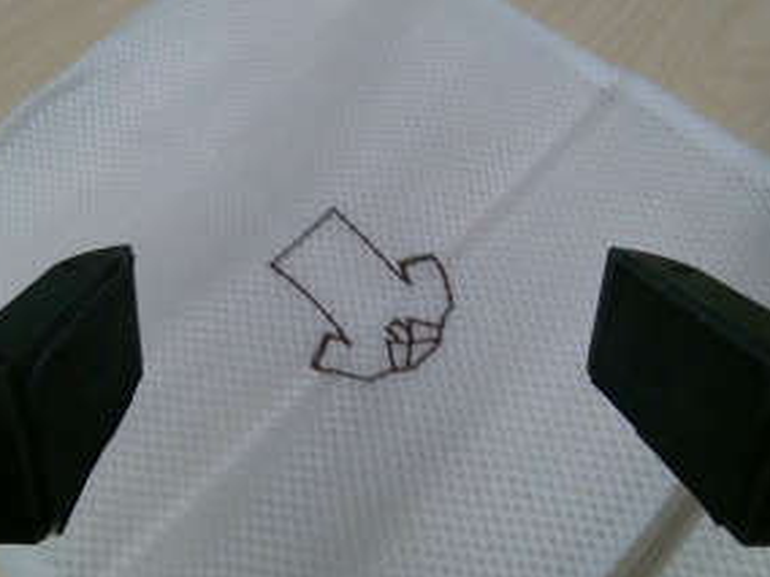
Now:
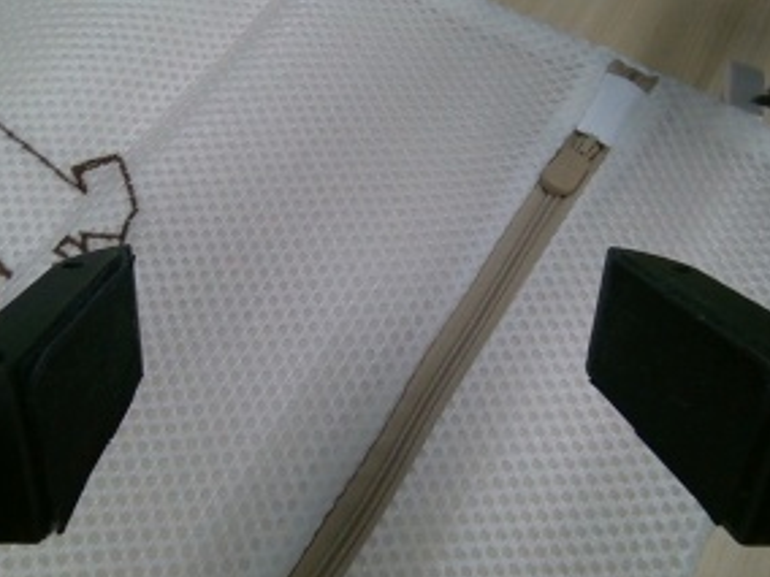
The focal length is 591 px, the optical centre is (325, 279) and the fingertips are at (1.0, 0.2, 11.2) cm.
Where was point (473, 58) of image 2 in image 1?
[744, 206]
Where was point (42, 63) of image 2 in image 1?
[378, 169]
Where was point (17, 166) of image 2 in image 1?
[359, 255]
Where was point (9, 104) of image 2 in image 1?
[353, 202]
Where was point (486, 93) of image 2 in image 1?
[756, 240]
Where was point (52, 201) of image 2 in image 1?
[384, 288]
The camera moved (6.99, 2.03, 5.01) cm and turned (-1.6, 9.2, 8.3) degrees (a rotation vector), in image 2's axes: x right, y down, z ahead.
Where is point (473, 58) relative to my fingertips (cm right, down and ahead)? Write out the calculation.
In image 1: (744, 206)
Lens distortion: small
With the camera's turn undone = (744, 206) rotated by (1.6, -9.2, -8.3) degrees = (603, 148)
Shift in x = 603 − 473 = 130 px
Pixels from centre = 603 − 325 = 278 px
Depth = (focal length × move right − pixels from centre × move ahead) / shift = (591 × 6.99 − 278 × 5.01) / 130 = (4131.09 − 1392.78) / 130 = 2738.31 / 130 = 21.1 cm
Right of the camera = (x − centre x) × depth / focal length = (473 − 325) × 21.1 / 591 = 5.3 cm
Down from the camera = (y − centre y) × depth / focal length = (58 − 279) × 21.1 / 591 = -7.9 cm
Offset = (right, down, depth) − fingertips = (5.3, -7.9, 21.1) − (1.0, 0.2, 11.2) = (4.3, -8.1, 9.9) cm
Would the fingertips close on that exact spot? no
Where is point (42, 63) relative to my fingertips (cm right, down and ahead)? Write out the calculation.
In image 1: (378, 169)
Lens distortion: small
With the camera's turn undone = (378, 169) rotated by (1.6, -9.2, -8.3) degrees = (265, 152)
Shift in x = 265 − 42 = 223 px
Pixels from centre = 265 − 325 = -60 px
Depth = (focal length × move right − pixels from centre × move ahead) / shift = (591 × 6.99 − (-60) × 5.01) / 223 = (4131.09 − (-300.6)) / 223 = 4431.69 / 223 = 19.9 cm
Right of the camera ≈ -9.7 cm
Down from the camera ≈ -7.4 cm
Offset = (right, down, depth) − fingertips = (-9.7, -7.4, 19.9) − (1.0, 0.2, 11.2) = (-10.7, -7.6, 8.7) cm
Would the fingertips close on that exact spot? no
